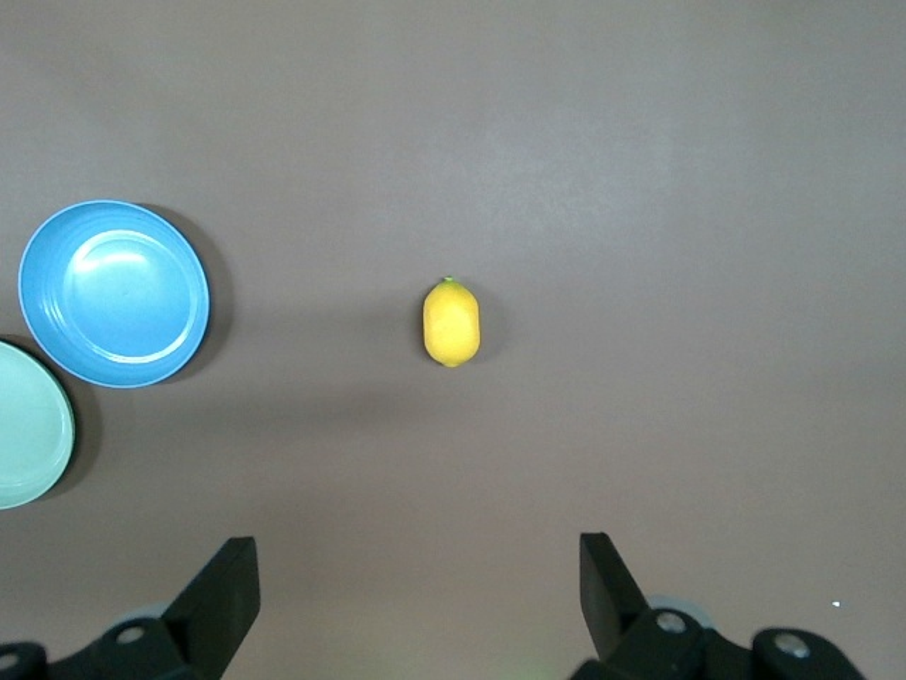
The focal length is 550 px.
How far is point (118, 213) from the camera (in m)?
0.562
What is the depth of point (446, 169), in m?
0.571
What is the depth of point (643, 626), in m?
0.105
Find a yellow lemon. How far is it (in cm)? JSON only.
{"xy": [450, 305], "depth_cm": 53.7}
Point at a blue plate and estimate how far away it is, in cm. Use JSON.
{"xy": [115, 301], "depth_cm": 58.6}
